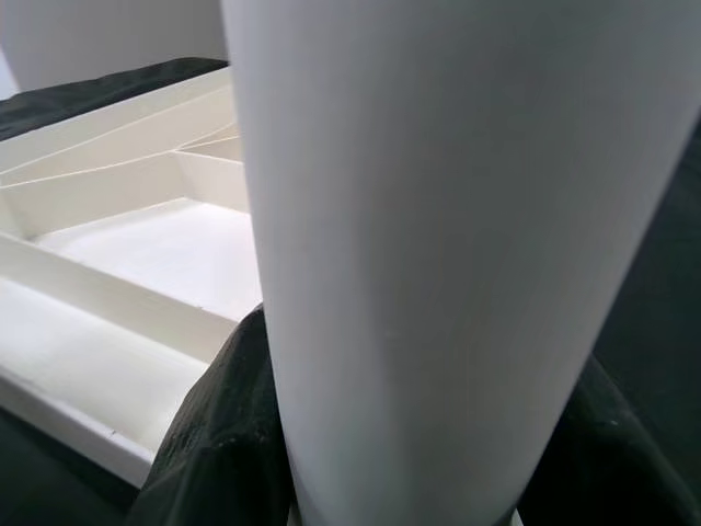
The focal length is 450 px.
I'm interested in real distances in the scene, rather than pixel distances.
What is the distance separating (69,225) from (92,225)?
1.2 centimetres

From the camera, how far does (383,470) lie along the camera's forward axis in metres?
0.05

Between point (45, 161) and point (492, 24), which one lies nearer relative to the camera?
point (492, 24)

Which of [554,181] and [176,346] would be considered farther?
[176,346]

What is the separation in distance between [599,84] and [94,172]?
288mm

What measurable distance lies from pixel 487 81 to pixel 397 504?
1.98 inches

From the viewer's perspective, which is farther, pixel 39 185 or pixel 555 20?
pixel 39 185

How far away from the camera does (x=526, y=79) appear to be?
0.04 metres

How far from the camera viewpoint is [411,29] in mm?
36

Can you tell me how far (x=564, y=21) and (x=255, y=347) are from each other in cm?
5.6

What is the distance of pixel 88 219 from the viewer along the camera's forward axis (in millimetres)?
258

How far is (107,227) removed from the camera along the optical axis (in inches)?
10.04

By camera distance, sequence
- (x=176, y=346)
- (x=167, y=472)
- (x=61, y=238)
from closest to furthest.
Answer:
(x=167, y=472) < (x=176, y=346) < (x=61, y=238)

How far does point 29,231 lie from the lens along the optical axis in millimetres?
244

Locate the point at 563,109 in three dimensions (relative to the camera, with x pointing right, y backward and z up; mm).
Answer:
(19, -39, 13)

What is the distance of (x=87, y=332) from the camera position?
18.2cm

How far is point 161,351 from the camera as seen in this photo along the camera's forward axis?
172 mm

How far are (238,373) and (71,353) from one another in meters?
0.14

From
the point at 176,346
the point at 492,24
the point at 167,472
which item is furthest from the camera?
the point at 176,346

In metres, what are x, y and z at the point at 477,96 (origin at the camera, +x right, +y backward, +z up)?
(0.011, -0.038, 0.014)

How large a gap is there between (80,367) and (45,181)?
5.54 inches

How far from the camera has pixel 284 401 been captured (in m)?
0.06

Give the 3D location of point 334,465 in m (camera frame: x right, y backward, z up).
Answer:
(-0.002, -0.056, -0.026)
